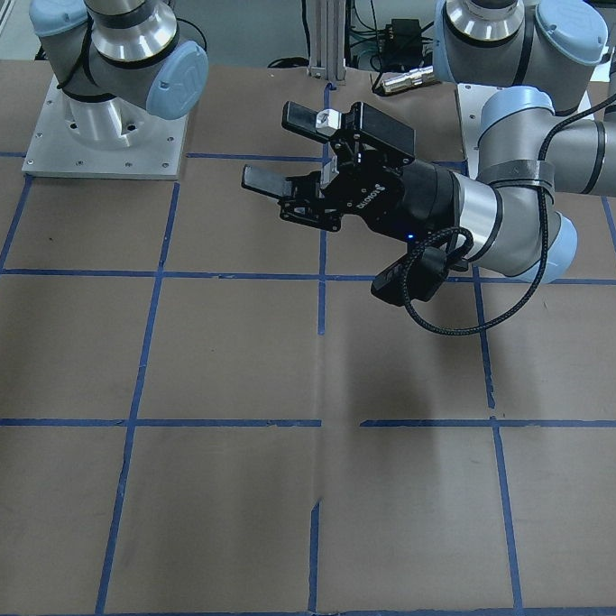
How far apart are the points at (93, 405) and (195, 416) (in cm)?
13.9
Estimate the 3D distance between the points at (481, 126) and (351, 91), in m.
0.604
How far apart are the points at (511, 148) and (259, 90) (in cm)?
69.8
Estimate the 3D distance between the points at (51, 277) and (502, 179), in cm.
70.1
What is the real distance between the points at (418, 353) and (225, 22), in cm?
193.1
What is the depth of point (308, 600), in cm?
74.2
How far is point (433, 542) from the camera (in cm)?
78.1
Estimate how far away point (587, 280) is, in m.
0.989
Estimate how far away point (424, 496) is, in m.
0.805
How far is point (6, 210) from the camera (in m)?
1.001
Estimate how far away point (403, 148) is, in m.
0.494
